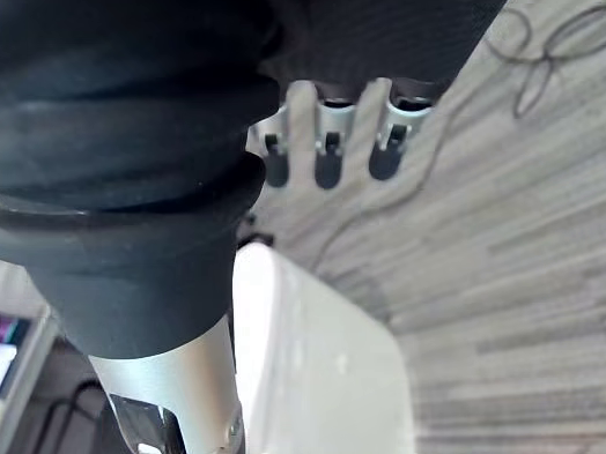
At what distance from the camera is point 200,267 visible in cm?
6.7

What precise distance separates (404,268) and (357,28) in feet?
3.306

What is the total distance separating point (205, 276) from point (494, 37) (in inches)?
49.06

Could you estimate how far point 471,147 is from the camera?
943mm

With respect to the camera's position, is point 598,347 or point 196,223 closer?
point 196,223

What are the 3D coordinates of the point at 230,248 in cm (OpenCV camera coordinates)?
(-1.5, 0.5, 7.5)

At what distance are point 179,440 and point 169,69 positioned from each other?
0.108 m

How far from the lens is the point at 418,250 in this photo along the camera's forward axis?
986mm

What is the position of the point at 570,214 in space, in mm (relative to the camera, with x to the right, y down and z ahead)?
(528, -25, 671)

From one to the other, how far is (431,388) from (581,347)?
0.327 metres

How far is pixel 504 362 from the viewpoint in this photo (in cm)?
68.8

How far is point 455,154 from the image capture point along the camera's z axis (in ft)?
3.241

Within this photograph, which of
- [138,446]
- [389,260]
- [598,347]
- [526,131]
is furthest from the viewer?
[389,260]

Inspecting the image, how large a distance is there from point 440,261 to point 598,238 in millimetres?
347

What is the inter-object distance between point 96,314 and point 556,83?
1.012 meters

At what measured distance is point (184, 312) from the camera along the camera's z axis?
2.82 inches

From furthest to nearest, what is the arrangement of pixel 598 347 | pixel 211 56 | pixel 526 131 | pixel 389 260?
pixel 389 260 → pixel 526 131 → pixel 598 347 → pixel 211 56

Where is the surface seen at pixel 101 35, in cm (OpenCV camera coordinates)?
(-2.1, -2.0, 3.6)

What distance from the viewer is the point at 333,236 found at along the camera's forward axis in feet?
4.628

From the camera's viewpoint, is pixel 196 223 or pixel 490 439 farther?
pixel 490 439

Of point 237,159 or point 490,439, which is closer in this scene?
point 237,159

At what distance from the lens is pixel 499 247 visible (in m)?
0.777

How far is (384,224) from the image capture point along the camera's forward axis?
115.7cm
